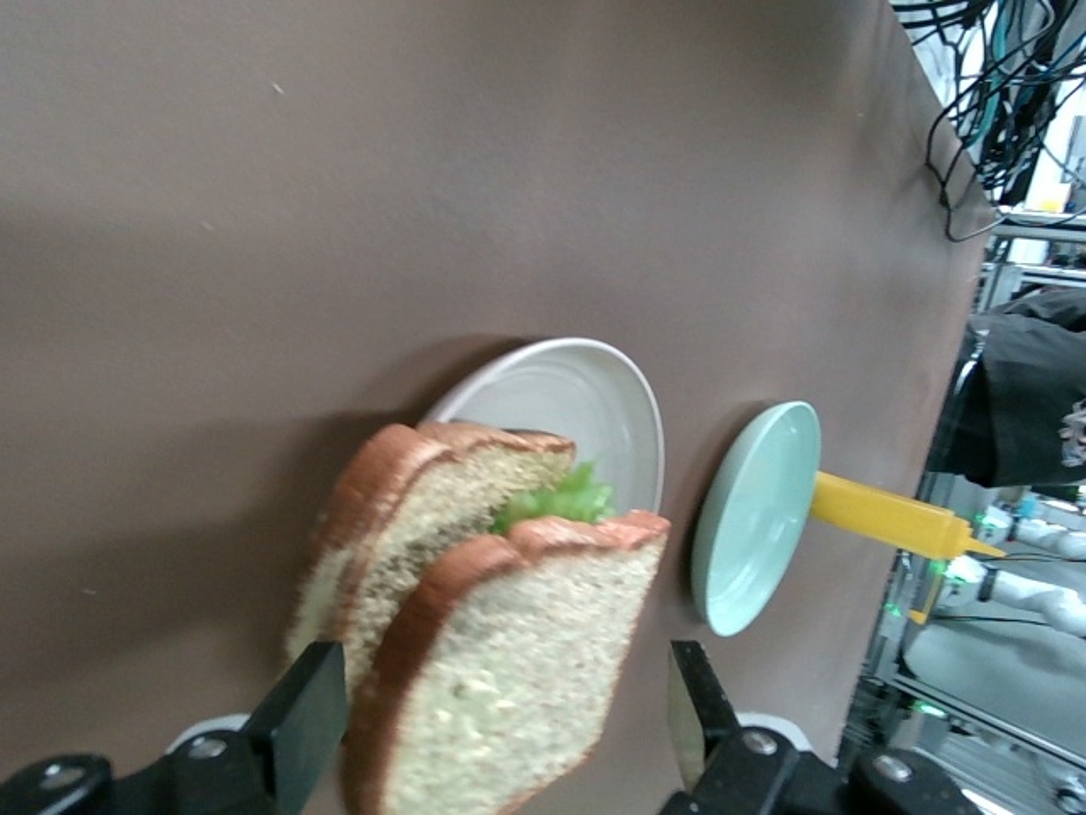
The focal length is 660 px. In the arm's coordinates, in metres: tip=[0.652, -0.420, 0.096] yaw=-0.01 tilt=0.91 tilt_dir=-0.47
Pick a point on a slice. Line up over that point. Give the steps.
Slice: at (419, 491)
Going straight down, the gripper lands at: (410, 596)
Gap right in the picture ≈ 0.015 m
Gap up in the picture ≈ 0.023 m
Picture right, in the arm's axes = (cos(yaw), sin(yaw)) = (cos(-0.01), sin(-0.01)) = (1.000, -0.010)
Picture up, in the arm's axes = (-sin(yaw), cos(yaw)) = (0.010, 1.000)
Move = gap right · picture right + gap up · picture up = 0.015 · (1.000, -0.010) + 0.023 · (0.010, 1.000) = (0.015, 0.023) m
Target = tip + move = (0.652, -0.420) + (0.015, 0.023) = (0.667, -0.397) m
Length of the move = √(0.015² + 0.023²) = 0.027 m
Lined up to begin with (within 0.02 m)? 0.027 ≥ 0.02, so no
